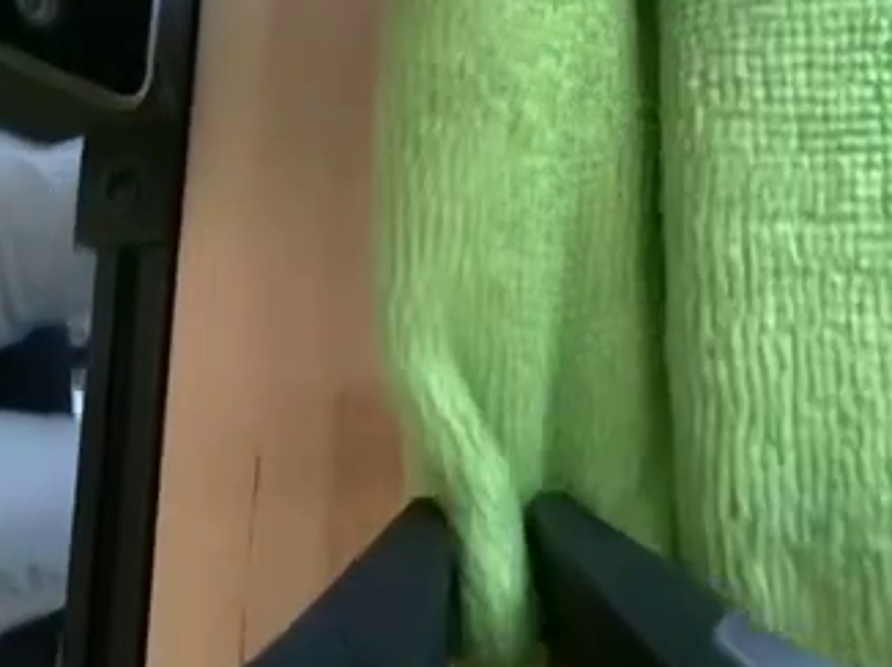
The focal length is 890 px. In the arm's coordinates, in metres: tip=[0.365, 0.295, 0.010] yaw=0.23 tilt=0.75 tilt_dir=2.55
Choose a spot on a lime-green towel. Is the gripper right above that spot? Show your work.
Lime-green towel: at (827, 138)
Going straight down, the gripper lands at: (510, 533)
Offset right in the picture ≈ 0.040 m
Offset up in the picture ≈ 0.044 m
Picture right, in the arm's axes = (cos(yaw), sin(yaw)) = (cos(0.23), sin(0.23)) = (0.974, 0.228)
Picture up, in the arm's axes = (-sin(yaw), cos(yaw)) = (-0.228, 0.974)
Move = offset right · picture right + offset up · picture up = 0.040 · (0.974, 0.228) + 0.044 · (-0.228, 0.974) = (0.029, 0.052) m
Goal = tip + move = (0.365, 0.295) + (0.029, 0.052) = (0.394, 0.347) m
Length of the move = √(0.029² + 0.052²) = 0.060 m
Lined up (within 0.02 m)? 0.060 ≥ 0.02, so no
